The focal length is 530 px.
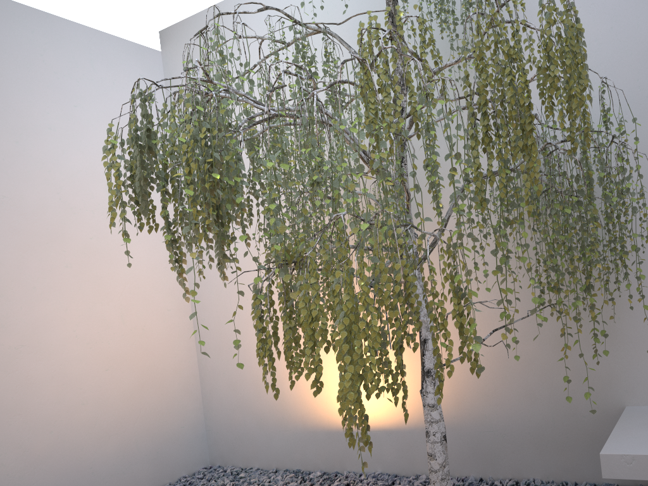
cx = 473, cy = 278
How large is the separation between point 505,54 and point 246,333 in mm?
3035

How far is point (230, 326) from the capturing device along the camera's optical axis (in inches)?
156

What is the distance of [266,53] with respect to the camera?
3661 millimetres

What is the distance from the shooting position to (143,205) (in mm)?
1851

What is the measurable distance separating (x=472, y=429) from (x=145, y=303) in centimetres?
254

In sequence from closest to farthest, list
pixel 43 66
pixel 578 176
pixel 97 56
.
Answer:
pixel 578 176
pixel 43 66
pixel 97 56

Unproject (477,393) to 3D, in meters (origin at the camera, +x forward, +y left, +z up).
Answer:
(3.13, -0.03, -0.68)

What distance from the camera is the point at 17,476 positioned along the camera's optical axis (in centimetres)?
303

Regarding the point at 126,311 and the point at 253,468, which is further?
the point at 253,468

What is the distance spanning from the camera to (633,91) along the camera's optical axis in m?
2.68

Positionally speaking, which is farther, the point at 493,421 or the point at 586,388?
the point at 493,421

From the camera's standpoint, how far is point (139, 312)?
3751 mm

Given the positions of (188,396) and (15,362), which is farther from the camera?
(188,396)

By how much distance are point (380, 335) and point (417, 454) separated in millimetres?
2043

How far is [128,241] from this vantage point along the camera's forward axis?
1.87 meters

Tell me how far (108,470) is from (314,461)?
130 centimetres

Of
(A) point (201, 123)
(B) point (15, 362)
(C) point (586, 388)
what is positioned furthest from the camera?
(B) point (15, 362)

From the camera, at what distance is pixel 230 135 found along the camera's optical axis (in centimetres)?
192

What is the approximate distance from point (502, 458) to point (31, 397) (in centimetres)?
279

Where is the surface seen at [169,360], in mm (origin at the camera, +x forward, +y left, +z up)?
(3915, 2225, -599)

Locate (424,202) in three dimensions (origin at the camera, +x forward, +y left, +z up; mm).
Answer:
(3207, 303, 463)

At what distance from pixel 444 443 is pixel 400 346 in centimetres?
104

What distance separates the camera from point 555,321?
2907mm
